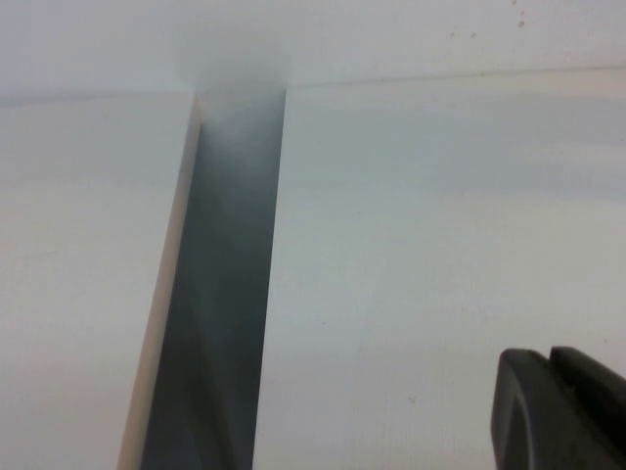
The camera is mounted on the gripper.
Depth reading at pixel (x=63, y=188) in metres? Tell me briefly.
The picture puts pixel (x=63, y=188) at a depth of 0.508 m.
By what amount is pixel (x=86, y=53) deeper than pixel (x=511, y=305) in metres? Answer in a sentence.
Measured from the camera, pixel (x=86, y=53) sits behind pixel (x=511, y=305) by 0.277 m.
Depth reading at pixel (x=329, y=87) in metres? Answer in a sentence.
From where the picture was taken, pixel (x=329, y=87) is about 0.609 m away.
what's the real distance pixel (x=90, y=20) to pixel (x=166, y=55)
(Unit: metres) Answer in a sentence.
In the real scene, pixel (x=90, y=20) and pixel (x=166, y=55) are separated by 0.080 m, point to point.
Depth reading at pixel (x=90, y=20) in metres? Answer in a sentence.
From the viewpoint of this photo, pixel (x=90, y=20) is 0.597 m away.
